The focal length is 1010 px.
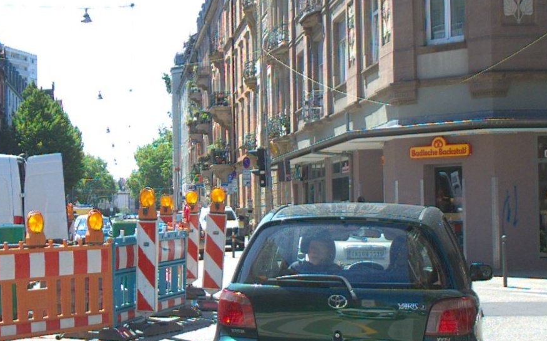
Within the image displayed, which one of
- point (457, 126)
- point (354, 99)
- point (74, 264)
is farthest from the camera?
point (354, 99)

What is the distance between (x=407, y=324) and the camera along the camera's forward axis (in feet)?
18.4

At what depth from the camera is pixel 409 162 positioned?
25094mm

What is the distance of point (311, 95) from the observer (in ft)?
115

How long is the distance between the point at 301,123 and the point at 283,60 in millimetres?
4534

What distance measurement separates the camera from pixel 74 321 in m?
11.0

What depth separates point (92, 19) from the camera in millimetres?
39776

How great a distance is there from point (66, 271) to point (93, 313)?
582 millimetres

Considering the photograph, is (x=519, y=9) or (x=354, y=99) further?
(x=354, y=99)

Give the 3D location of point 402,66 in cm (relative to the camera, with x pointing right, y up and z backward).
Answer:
(313, 243, -2526)

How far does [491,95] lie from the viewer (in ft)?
78.8

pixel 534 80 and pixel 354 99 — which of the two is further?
pixel 354 99

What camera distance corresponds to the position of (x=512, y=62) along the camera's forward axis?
23961 mm

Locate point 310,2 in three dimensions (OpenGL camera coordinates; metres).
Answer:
(1.30, 5.83, -37.16)

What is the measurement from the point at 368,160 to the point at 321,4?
699 centimetres

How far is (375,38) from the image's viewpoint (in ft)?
94.8

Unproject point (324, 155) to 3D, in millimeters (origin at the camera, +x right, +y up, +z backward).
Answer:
(1670, 478, -34024)

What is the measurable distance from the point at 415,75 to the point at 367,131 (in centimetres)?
185

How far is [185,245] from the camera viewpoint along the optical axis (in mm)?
13240

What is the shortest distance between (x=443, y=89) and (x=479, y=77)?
1.01 m

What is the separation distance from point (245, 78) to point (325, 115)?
18942mm

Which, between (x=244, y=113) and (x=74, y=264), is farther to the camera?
(x=244, y=113)

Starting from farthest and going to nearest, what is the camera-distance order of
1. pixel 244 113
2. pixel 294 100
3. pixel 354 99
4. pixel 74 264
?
pixel 244 113 > pixel 294 100 > pixel 354 99 > pixel 74 264
